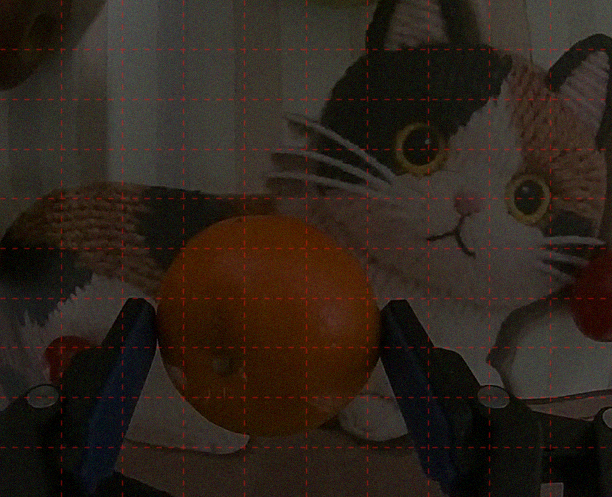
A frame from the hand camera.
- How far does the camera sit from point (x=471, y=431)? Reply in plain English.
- Somewhere near 3 inches.
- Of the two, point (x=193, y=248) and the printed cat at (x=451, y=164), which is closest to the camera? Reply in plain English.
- Point (x=193, y=248) is nearer.
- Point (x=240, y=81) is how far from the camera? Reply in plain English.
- Depth: 5 inches.
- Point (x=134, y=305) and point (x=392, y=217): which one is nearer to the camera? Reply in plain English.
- It's point (x=134, y=305).
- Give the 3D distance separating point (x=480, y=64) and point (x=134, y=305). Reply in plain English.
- approx 5 inches
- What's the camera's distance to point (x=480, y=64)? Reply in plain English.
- Close to 5 inches.
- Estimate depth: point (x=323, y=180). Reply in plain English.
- The camera is 5 inches from point (x=323, y=180).
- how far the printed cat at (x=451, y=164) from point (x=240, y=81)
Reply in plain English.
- I get 3 inches.
